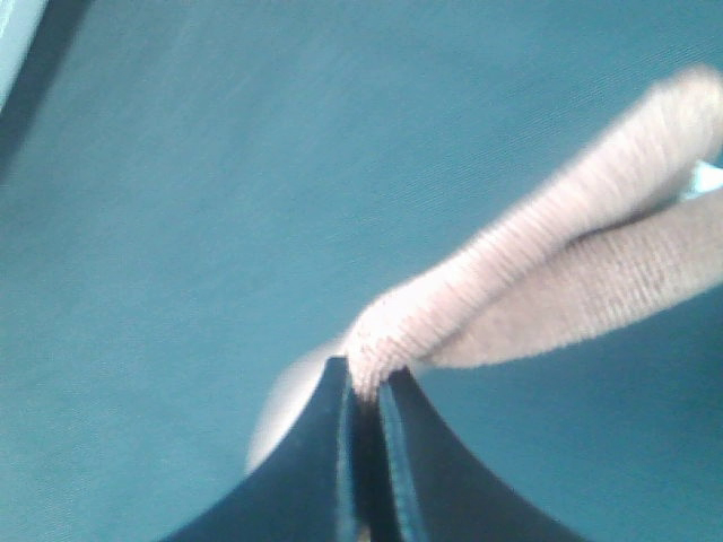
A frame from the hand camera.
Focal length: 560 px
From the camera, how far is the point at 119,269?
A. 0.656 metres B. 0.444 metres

B.

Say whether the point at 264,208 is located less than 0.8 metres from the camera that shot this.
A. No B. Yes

B.

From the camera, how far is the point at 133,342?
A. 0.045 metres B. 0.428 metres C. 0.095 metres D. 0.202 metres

B.

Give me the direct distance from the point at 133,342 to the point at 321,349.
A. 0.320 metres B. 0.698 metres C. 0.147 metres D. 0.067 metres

C.

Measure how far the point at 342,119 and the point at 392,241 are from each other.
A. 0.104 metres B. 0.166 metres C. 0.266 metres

A.

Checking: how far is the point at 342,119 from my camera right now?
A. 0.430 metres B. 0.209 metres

A.

